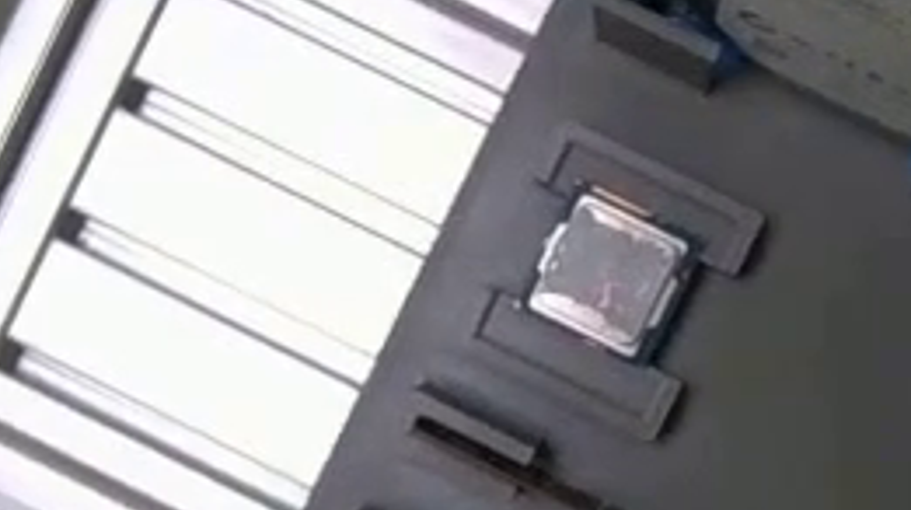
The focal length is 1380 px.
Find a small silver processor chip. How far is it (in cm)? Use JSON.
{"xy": [612, 270], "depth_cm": 34.9}
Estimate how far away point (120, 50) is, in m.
0.370
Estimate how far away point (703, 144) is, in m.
0.359
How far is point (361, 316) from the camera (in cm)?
36.9
